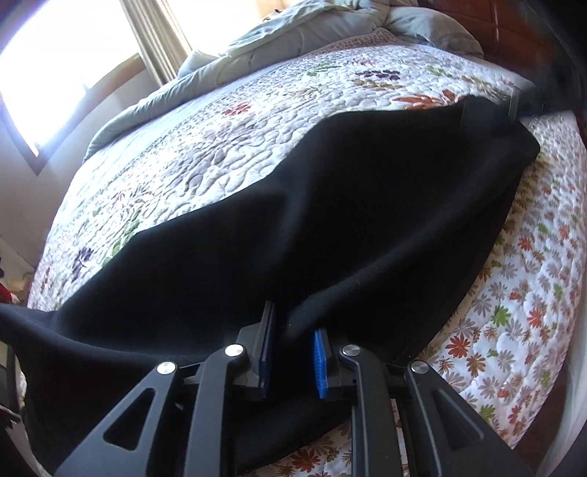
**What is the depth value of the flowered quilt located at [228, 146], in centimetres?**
Looks like 25.2 centimetres.

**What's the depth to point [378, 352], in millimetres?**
Looks like 98 millimetres.

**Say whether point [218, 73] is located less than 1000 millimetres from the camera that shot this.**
Yes.

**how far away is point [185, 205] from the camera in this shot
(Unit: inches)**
Somewhere near 8.2 inches.

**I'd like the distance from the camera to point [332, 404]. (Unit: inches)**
Around 3.4 inches.

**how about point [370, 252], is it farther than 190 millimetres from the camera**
No.

